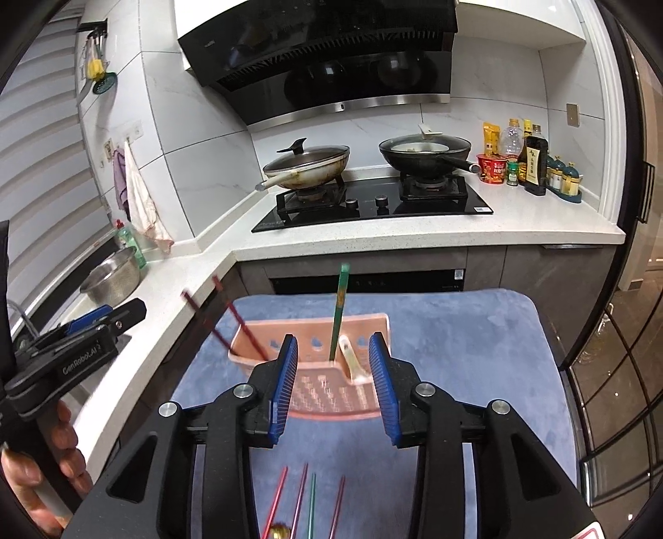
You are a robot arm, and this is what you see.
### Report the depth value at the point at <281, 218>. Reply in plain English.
Around 0.840 metres.

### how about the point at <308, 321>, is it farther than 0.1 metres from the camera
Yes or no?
yes

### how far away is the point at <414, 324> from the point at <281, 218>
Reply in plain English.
About 0.586 metres.

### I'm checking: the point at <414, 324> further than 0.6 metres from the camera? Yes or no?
no

